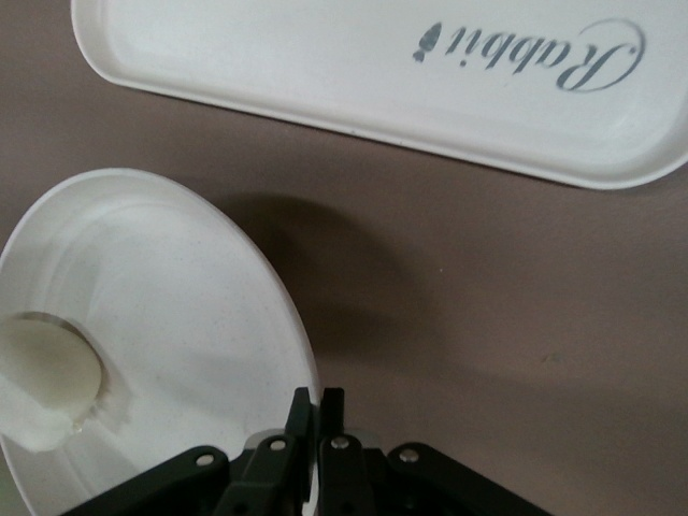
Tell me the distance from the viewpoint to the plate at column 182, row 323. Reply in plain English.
The camera's distance to the plate at column 182, row 323 comes out to 20.9cm.
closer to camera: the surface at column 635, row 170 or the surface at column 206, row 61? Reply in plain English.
From the camera's viewpoint, the closer of the surface at column 635, row 170 and the surface at column 206, row 61 is the surface at column 635, row 170.
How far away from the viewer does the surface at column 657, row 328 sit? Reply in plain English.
Measured from the camera, the surface at column 657, row 328 is 17.9cm away.
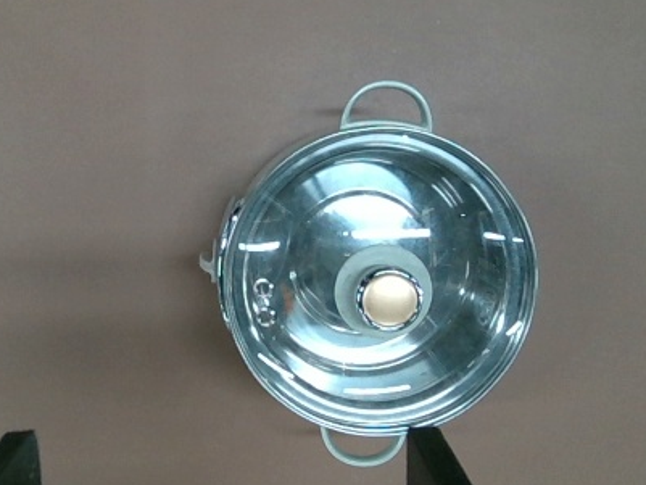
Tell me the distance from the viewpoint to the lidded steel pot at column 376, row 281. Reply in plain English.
The camera's distance to the lidded steel pot at column 376, row 281 comes out to 43.7cm.
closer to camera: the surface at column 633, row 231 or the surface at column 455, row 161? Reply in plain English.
From the camera's viewpoint, the closer of the surface at column 633, row 231 and the surface at column 455, row 161 is the surface at column 455, row 161.
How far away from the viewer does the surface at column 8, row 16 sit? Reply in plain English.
Measured from the camera, the surface at column 8, row 16 is 56.3cm away.
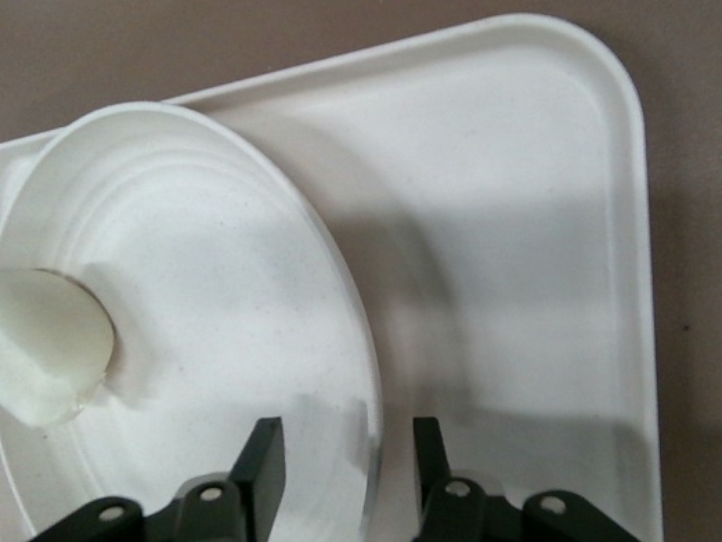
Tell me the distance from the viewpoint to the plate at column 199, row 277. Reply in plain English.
The camera's distance to the plate at column 199, row 277 comes out to 20.6cm.
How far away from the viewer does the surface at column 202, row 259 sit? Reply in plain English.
Measured from the camera, the surface at column 202, row 259 is 20.5cm away.
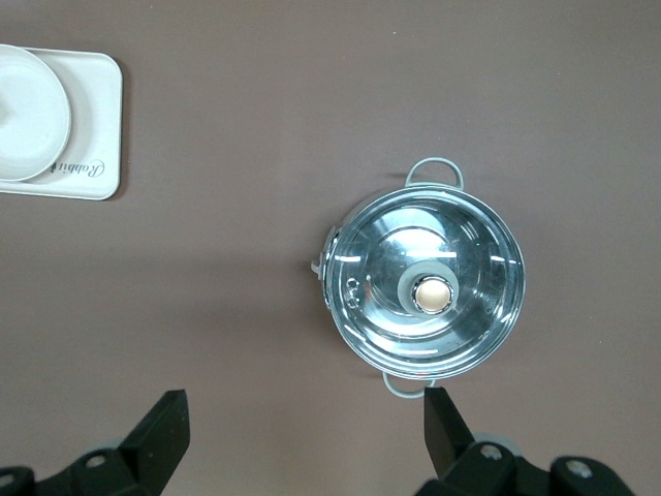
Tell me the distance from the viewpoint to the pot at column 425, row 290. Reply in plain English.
The camera's distance to the pot at column 425, row 290 comes out to 43.6cm.
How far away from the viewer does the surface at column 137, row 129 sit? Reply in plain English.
Measured from the camera, the surface at column 137, row 129 is 61.4cm away.
